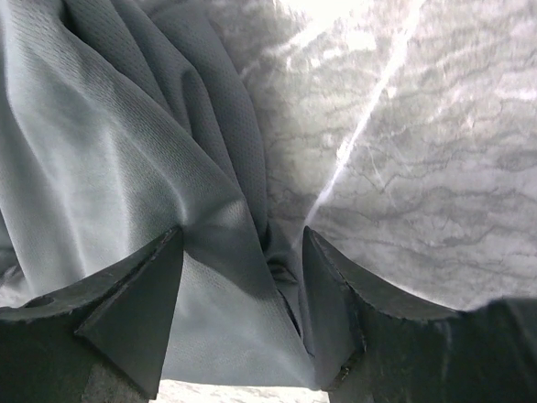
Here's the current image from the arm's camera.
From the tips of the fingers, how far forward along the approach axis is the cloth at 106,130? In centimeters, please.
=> 2.2 centimeters or so.
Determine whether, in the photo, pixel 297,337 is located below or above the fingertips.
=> Pixel 297,337 appears below the fingertips in the photo.
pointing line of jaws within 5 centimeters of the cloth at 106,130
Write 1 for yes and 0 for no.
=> 0
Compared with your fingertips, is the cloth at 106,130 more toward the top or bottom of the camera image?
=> The cloth at 106,130 is nearer the top of the camera image than the fingertips.
